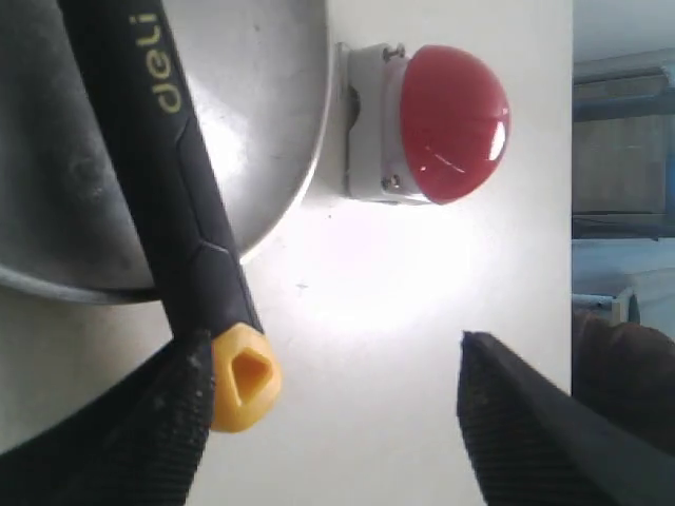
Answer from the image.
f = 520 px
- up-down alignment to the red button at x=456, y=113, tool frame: Up 1.3 in
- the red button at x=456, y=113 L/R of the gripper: Right
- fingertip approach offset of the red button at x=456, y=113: 6.8 in
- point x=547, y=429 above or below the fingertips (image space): Below
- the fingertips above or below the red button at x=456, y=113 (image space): Below
